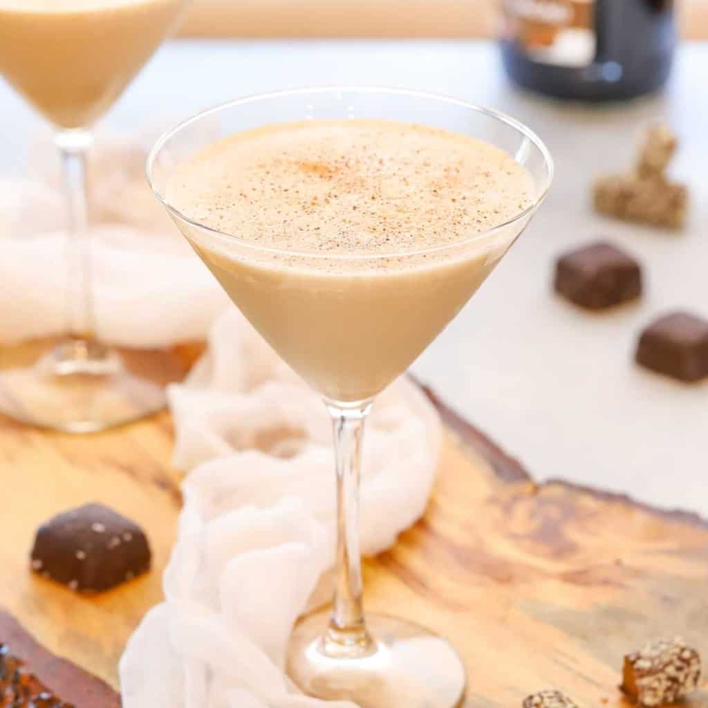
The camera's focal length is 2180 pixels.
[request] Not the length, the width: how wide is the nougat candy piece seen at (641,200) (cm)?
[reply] 1.6cm
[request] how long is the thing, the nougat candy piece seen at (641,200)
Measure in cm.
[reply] 3.6cm
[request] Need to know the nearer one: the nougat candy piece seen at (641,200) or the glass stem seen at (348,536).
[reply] the glass stem
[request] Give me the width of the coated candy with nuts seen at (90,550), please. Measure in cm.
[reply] 2.5cm
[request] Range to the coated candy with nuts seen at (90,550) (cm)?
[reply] 61.5cm
